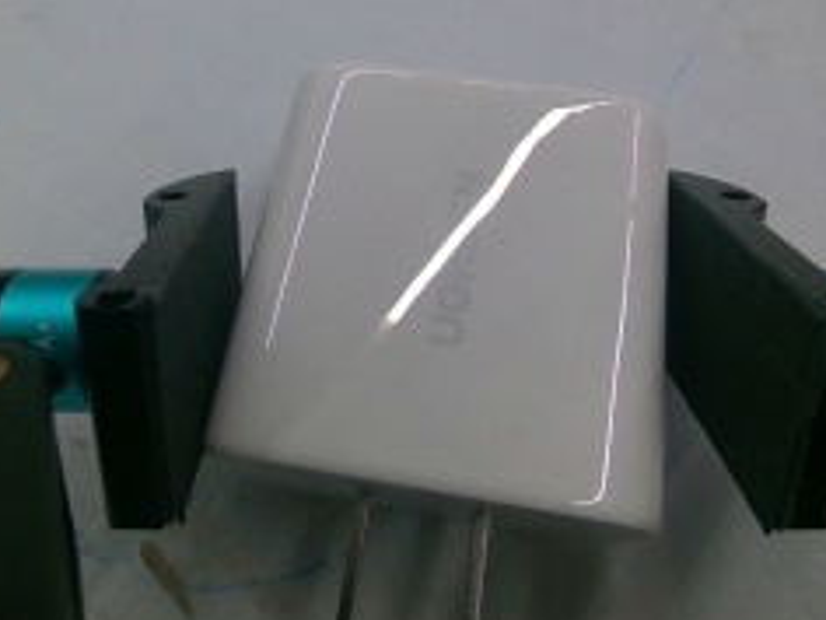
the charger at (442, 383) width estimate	4.3 centimetres
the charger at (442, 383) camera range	7.4 centimetres
